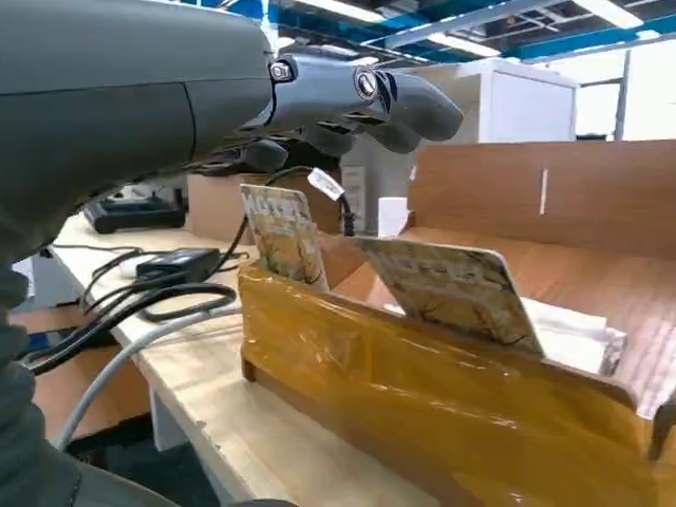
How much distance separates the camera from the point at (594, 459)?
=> approx. 14 cm
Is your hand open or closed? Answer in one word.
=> Open
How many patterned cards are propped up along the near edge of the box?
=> Two cards
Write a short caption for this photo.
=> A dark robotic hand reaches over an open, tape-covered box on a cluttered workbench.
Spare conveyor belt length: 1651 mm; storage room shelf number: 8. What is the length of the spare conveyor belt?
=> 1651 mm
